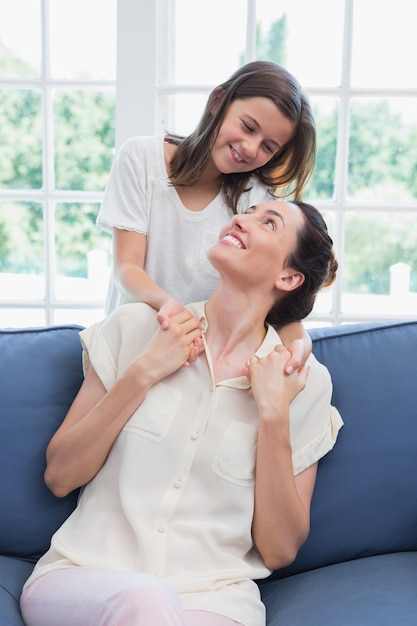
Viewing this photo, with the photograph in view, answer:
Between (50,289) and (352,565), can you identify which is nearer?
(352,565)

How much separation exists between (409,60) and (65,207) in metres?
1.33

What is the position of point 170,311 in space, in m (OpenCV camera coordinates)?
(-0.08, 0.00, 1.66)

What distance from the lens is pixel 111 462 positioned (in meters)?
1.63

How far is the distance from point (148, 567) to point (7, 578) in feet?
1.10

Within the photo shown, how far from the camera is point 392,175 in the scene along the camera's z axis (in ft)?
9.45

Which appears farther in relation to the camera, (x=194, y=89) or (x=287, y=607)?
(x=194, y=89)

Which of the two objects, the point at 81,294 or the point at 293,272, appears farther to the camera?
the point at 81,294

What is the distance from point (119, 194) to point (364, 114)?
1152 mm

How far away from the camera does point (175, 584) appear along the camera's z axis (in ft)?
4.95

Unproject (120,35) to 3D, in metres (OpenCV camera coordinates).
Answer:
(-0.29, -0.91, 2.62)

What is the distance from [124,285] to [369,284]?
131 cm

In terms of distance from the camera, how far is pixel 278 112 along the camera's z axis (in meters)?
1.89

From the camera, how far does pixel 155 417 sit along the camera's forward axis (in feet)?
5.33

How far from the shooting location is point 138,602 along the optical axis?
1.32m

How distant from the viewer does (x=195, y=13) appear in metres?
2.72

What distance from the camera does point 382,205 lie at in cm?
283

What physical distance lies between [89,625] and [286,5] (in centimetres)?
213

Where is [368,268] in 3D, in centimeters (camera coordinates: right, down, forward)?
(59, -16, 293)

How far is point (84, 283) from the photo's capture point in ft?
9.86

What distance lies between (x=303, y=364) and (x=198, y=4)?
158 cm
